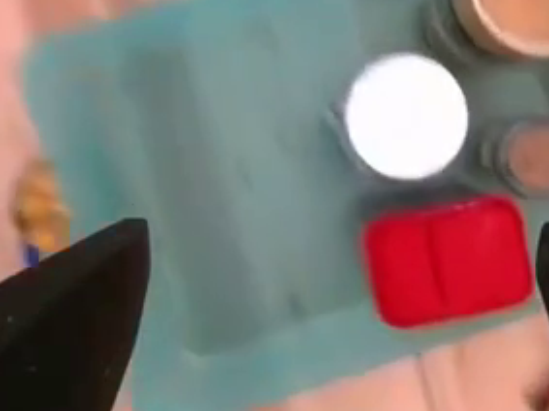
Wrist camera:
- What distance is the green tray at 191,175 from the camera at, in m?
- Roughly 0.346 meters.
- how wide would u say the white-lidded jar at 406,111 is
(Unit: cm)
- Looks like 4.6 centimeters.
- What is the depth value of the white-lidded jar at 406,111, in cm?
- The white-lidded jar at 406,111 sits about 23.3 centimeters away.
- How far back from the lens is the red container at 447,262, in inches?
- The depth is 10.2 inches.
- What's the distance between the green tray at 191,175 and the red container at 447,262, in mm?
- Just about 150 millimeters.
